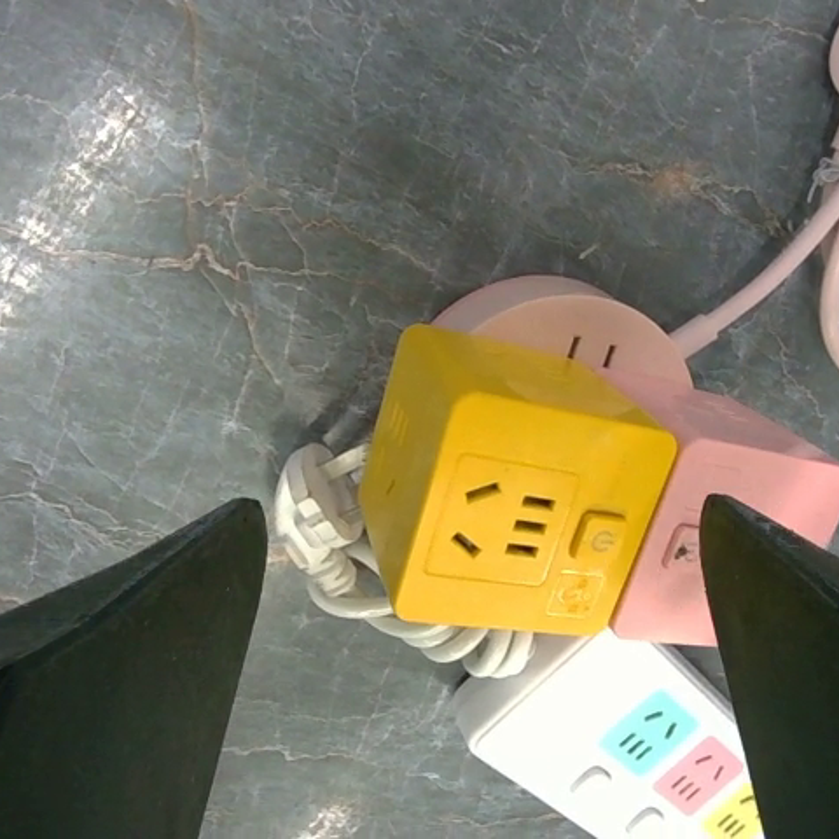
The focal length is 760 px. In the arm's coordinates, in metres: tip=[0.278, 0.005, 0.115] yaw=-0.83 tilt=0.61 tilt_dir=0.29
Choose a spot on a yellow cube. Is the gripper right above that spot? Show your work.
Yellow cube: at (521, 458)
Going straight down, the gripper lands at: (453, 477)
Offset right in the image ≈ 0.015 m
Offset up in the image ≈ 0.003 m
Image right, in the arm's axes = (cos(yaw), sin(yaw)) = (cos(-0.83), sin(-0.83)) = (0.675, -0.738)
Image up, in the arm's axes = (-sin(yaw), cos(yaw)) = (0.738, 0.675)
Move = offset right × image right + offset up × image up = 0.015 × (0.675, -0.738) + 0.003 × (0.738, 0.675) = (0.012, -0.009) m
Goal = tip + move = (0.278, 0.005) + (0.012, -0.009) = (0.290, -0.004) m
Length of the move = √(0.012² + (-0.009)²) = 0.015 m
Lined up (within 0.02 m)? 0.015 < 0.02, so yes
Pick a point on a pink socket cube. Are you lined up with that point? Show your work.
Pink socket cube: at (747, 462)
Going straight down, the gripper lands at: (453, 477)
Offset right in the image ≈ 0.075 m
Offset up in the image ≈ -0.007 m
Image right, in the arm's axes = (cos(yaw), sin(yaw)) = (cos(-0.83), sin(-0.83)) = (0.675, -0.738)
Image up, in the arm's axes = (-sin(yaw), cos(yaw)) = (0.738, 0.675)
Move = offset right × image right + offset up × image up = 0.075 × (0.675, -0.738) + (-0.007) × (0.738, 0.675) = (0.045, -0.060) m
Goal = tip + move = (0.278, 0.005) + (0.045, -0.060) = (0.323, -0.055) m
Length of the move = √(0.045² + (-0.060)²) = 0.075 m
Lined up (within 0.02 m)? 0.075 ≥ 0.02, so no
